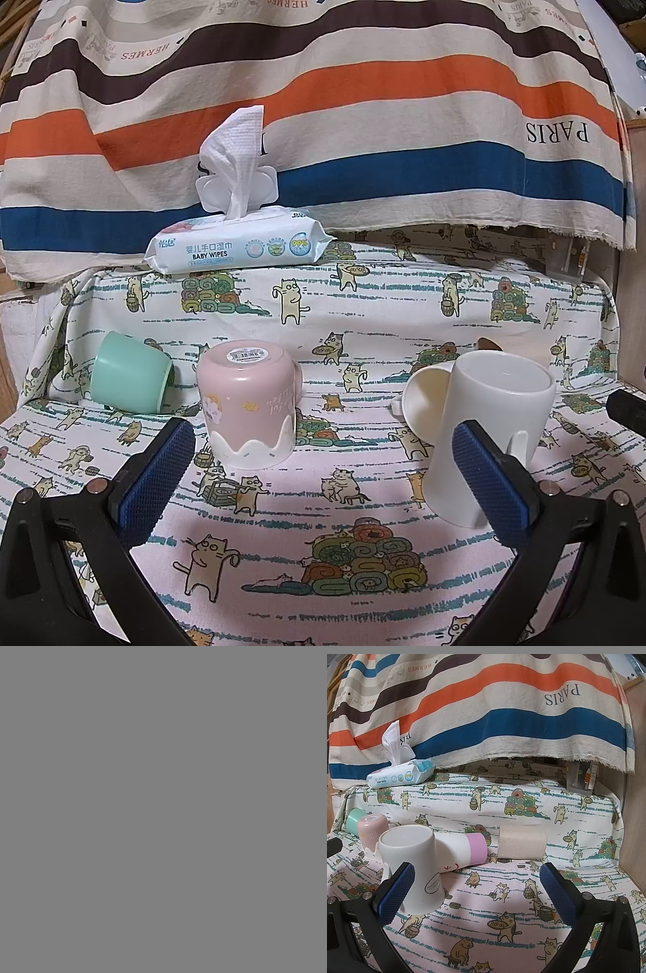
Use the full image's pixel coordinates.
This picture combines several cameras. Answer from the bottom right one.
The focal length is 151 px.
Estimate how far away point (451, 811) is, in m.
0.356
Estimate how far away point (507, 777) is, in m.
0.419
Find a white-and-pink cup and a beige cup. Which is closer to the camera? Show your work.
White-and-pink cup: pixel (463, 850), depth ≈ 24.9 cm
Beige cup: pixel (522, 842), depth ≈ 29.5 cm
Depths: 24.9 < 29.5
Closer to the camera: white-and-pink cup
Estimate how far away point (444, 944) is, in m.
0.130
